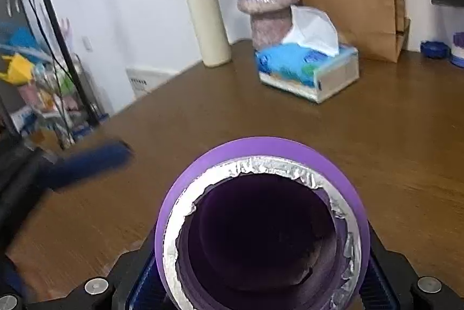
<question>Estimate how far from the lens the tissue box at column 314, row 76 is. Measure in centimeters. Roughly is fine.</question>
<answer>Looks like 44 cm.</answer>
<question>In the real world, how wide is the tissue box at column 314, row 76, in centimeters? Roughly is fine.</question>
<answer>Something like 7 cm.</answer>
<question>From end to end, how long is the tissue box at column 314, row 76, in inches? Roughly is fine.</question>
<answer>It comes to about 6 in.</answer>
